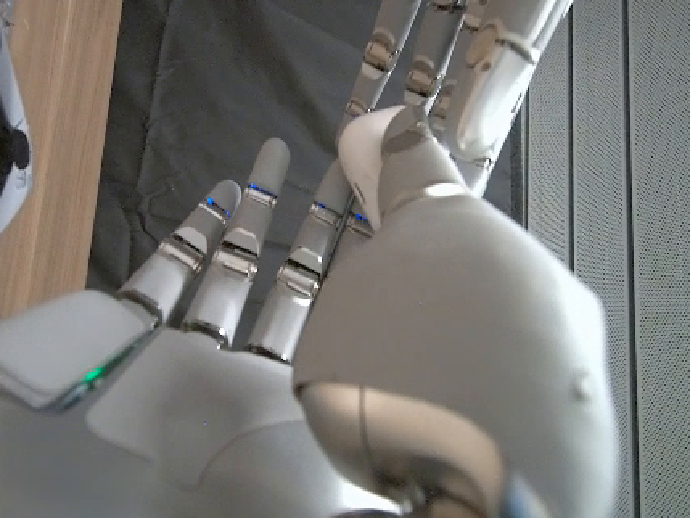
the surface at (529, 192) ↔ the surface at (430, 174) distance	1.73 m
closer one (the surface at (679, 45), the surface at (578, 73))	The surface at (679, 45)
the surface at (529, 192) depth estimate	1.64 m
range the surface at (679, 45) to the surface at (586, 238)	0.60 m
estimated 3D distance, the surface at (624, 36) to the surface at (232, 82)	1.56 m
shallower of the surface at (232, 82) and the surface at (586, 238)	The surface at (232, 82)
